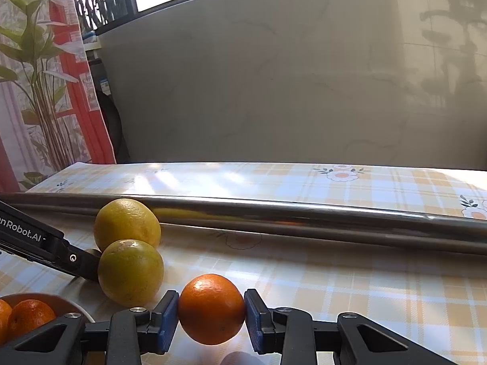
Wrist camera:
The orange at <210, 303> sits 12.6cm from the camera.
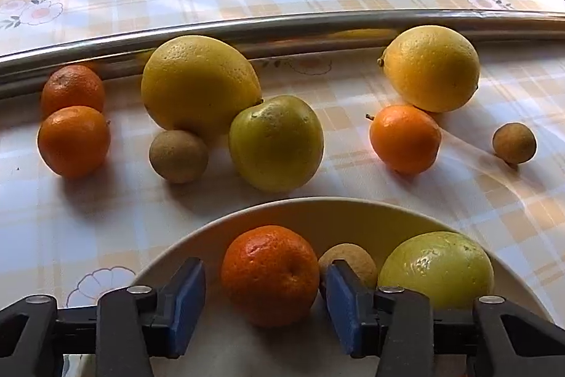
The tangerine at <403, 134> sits 23.6cm from the camera.
